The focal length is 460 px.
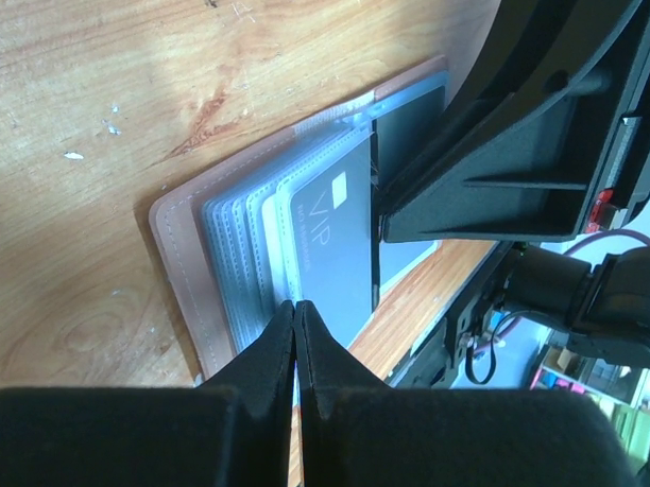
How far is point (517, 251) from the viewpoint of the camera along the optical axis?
400 mm

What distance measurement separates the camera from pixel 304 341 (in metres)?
0.104

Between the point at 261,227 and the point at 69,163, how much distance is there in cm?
5.2

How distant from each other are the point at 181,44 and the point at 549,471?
115mm

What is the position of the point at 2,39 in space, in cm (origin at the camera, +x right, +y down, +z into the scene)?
(-6.1, -3.8, 8.2)

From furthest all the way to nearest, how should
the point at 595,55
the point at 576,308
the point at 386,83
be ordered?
the point at 576,308 → the point at 386,83 → the point at 595,55

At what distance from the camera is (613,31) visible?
0.508ft

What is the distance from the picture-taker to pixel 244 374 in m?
0.083

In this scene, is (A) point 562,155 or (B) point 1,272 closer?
(B) point 1,272

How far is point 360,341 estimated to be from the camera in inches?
9.69

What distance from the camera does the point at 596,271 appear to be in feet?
1.251

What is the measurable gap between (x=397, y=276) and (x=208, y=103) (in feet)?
0.450

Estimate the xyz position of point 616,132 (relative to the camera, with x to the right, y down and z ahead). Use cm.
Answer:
(10.8, -4.1, 17.6)

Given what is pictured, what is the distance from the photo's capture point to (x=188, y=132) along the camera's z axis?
0.121 meters

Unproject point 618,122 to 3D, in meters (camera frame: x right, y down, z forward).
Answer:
(0.108, -0.045, 0.175)

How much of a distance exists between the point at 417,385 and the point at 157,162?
28.5cm

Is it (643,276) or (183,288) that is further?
(643,276)

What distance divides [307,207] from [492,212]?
0.300 ft

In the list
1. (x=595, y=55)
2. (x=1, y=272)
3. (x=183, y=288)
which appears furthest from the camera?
(x=595, y=55)

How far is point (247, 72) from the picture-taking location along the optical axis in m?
0.131

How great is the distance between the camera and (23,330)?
10.2cm

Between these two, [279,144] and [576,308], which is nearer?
[279,144]

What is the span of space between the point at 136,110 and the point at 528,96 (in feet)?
0.448
